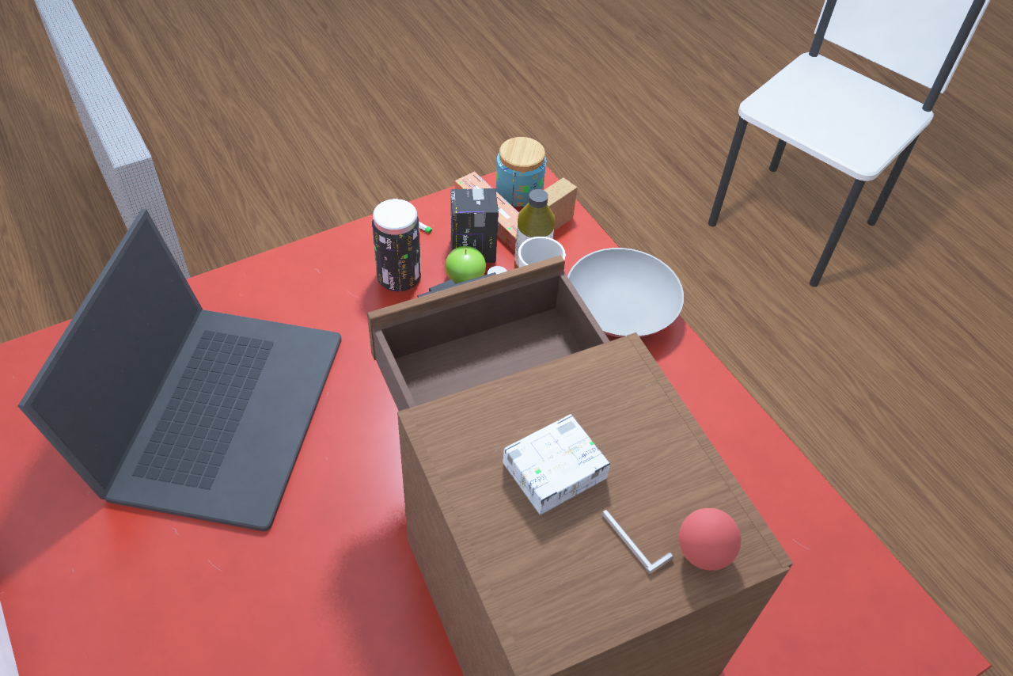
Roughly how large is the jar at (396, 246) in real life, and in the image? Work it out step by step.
Physical size ≈ 15.2 cm
Endpoints: (394, 199), (398, 290)
Size in the image = √((398 - 394)² + (290 - 199)²) = 91 px
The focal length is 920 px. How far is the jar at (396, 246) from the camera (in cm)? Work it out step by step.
Distance = focal length × physical size / size in the image = 920 × 15.2 / 91 = 153.7 cm
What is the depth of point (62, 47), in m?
2.408
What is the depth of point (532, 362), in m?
1.167
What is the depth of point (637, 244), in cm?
293.4
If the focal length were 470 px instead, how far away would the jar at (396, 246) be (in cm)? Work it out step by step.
Distance = focal length × physical size / size in the image = 470 × 15.2 / 91 = 78.5 cm
